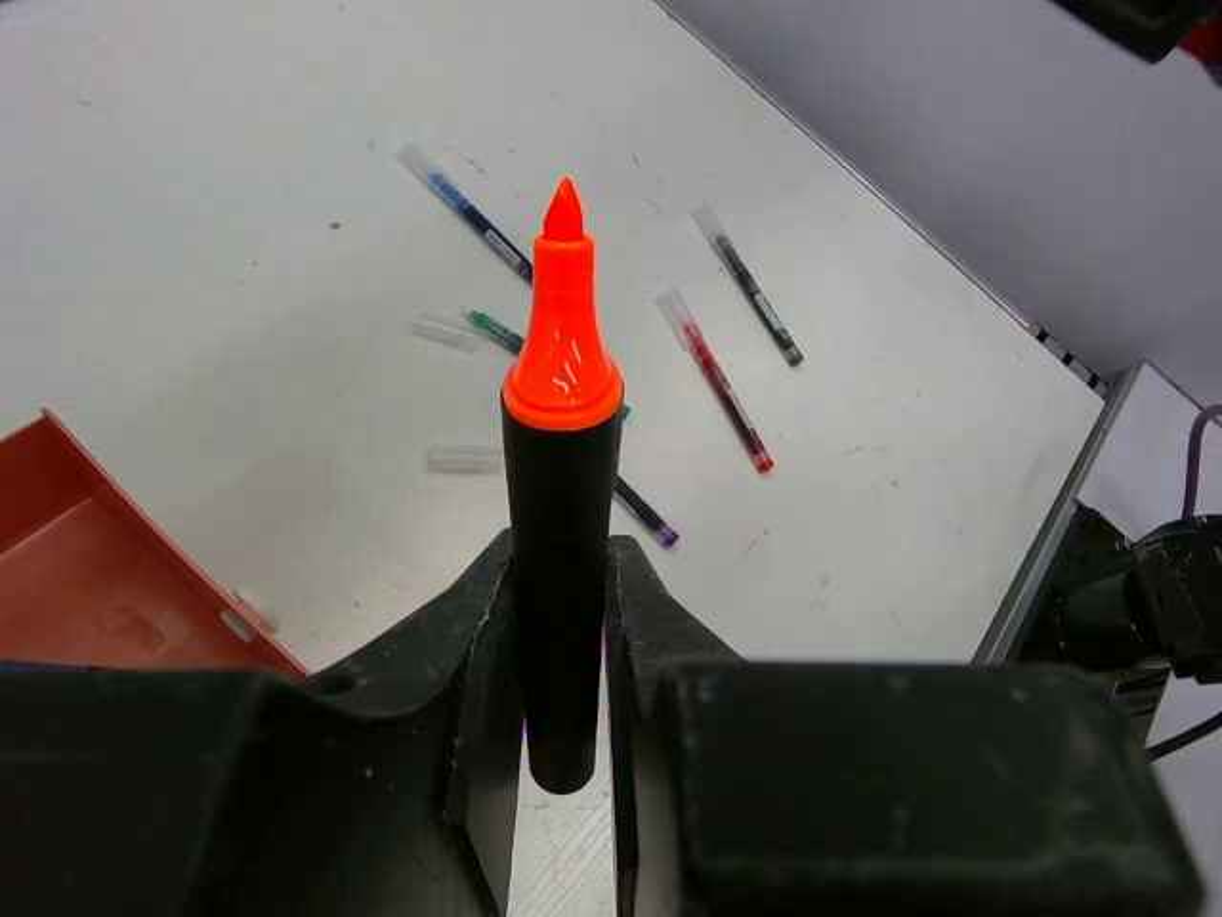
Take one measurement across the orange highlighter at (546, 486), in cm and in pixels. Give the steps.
Physical span ~ 1.5 cm
Edges: (508, 486), (613, 486)
Apparent span = 613 - 508 = 105 px
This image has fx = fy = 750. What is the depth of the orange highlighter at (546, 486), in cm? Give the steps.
Distance = focal length * physical span / apparent span = 750 * 1.5 / 105 = 10.7 cm
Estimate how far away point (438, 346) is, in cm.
45.3
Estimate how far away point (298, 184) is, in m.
0.470
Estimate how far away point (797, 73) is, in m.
0.674
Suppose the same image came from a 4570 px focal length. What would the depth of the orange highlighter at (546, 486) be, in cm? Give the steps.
Distance = focal length * physical span / apparent span = 4570 * 1.5 / 105 = 65.3 cm
